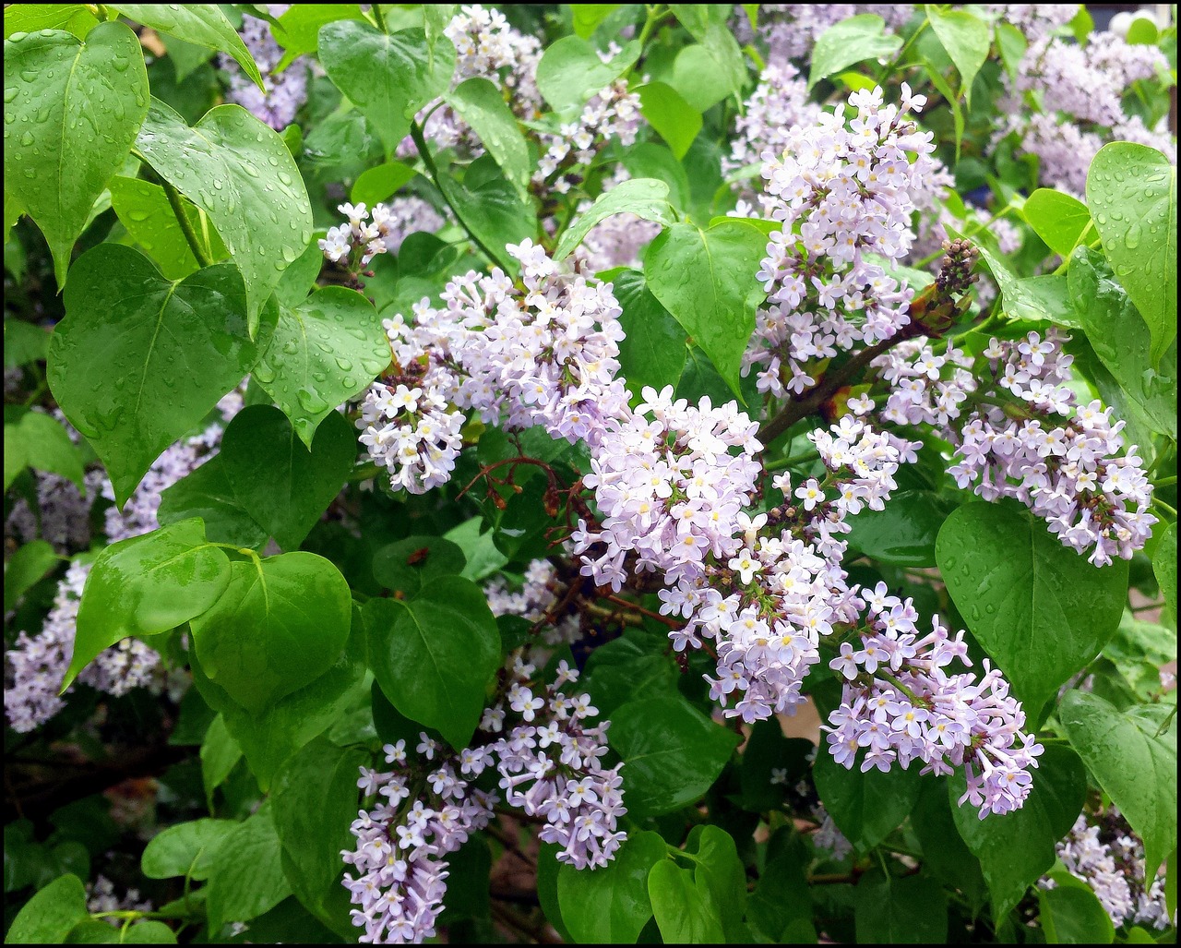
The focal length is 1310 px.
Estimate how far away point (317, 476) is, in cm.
53.9
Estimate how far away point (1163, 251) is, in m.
0.494
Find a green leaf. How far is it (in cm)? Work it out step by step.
Position in the image: (146, 354)
Opposite edges: (98, 454), (207, 268)
Apparent size = √((207 − 98)² + (454 − 268)²) = 216 px
Actual size ≈ 8.0 cm
Depth = focal length × actual size / apparent size = 1310 × 8.0 / 216 = 48.5 cm
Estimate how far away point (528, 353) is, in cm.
51.1
